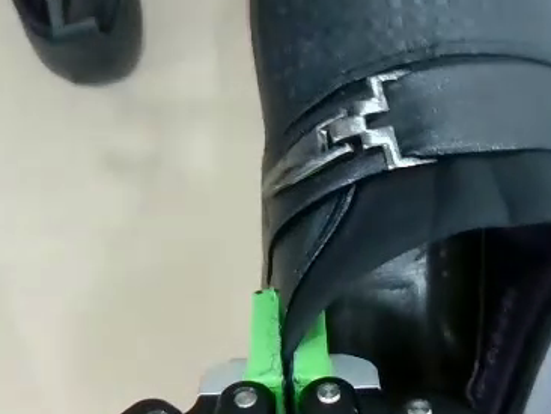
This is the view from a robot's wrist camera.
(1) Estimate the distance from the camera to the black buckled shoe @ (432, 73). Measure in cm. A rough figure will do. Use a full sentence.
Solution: The distance between the lens and the black buckled shoe @ (432, 73) is 10 centimeters.
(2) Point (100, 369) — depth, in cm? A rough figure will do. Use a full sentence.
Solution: As far as I can tell, point (100, 369) is 38 centimeters from the camera.
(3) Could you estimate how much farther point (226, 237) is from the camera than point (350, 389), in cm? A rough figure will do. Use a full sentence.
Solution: The additional distance from the camera to point (226, 237), beyond point (350, 389), is 28 centimeters.
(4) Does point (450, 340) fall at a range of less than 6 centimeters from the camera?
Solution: nope
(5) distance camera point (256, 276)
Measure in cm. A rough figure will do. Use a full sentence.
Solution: Along the camera's viewing axis, point (256, 276) is 39 centimeters out.
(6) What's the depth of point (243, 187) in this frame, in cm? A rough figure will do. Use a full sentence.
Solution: In this image, the depth of point (243, 187) is roughly 39 centimeters.
